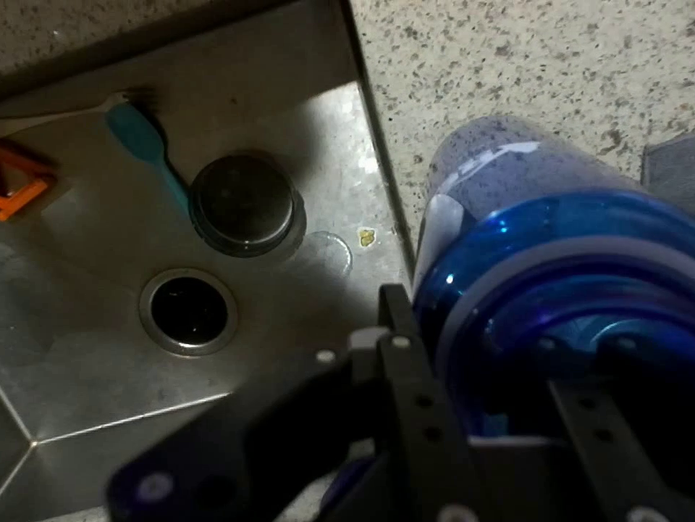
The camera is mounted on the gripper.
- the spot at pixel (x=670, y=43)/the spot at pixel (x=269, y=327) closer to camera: spot at pixel (x=670, y=43)
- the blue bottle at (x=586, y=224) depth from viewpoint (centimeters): 13.1
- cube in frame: N
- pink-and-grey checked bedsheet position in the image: No pink-and-grey checked bedsheet visible
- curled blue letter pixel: Can't see any curled blue letter
